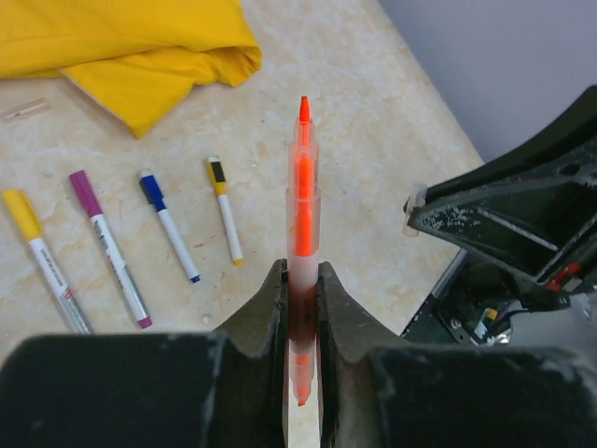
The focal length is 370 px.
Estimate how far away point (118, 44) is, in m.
0.31
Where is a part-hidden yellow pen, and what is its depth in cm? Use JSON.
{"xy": [25, 218], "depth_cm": 26.6}
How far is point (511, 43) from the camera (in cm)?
61.3
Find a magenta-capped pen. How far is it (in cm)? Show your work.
Position in the image: (79, 181)
Endpoints: (75, 173), (147, 326)
Size in the image = sqrt((147 - 75)^2 + (326 - 173)^2) = 169 px
Real size ≈ 13.7 cm
Depth = focal length * real size / size in the image = 370 * 13.7 / 169 = 30.0 cm
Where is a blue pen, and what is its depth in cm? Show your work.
Position in the image: (147, 182)
Endpoints: (142, 172), (197, 281)
Size in the image = sqrt((197 - 142)^2 + (281 - 172)^2) = 122 px
Real size ≈ 11.0 cm
Depth = focal length * real size / size in the image = 370 * 11.0 / 122 = 33.4 cm
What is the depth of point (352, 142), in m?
0.50
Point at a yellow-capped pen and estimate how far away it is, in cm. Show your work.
Position in the image: (215, 165)
Endpoints: (211, 156), (240, 264)
Size in the image = sqrt((240 - 211)^2 + (264 - 156)^2) = 112 px
Real size ≈ 11.2 cm
Depth = focal length * real size / size in the image = 370 * 11.2 / 112 = 37.0 cm
